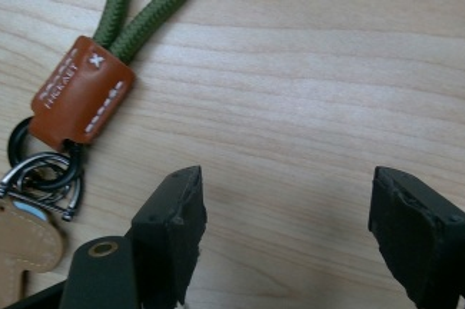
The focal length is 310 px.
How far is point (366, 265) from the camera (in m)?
0.125
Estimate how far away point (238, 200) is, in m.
0.122
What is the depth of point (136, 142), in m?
0.120
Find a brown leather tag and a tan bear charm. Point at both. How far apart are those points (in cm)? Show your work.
Brown leather tag: at (83, 92), depth ~ 10.8 cm
Tan bear charm: at (15, 248), depth ~ 11.4 cm
Difference across the image ~ 6.3 cm
Depth difference = 11.4 - 10.8 = 0.6 cm
Total distance = sqrt(difference across the image**2 + depth difference**2) = sqrt(6.3**2 + 0.6**2) = 6.3 cm
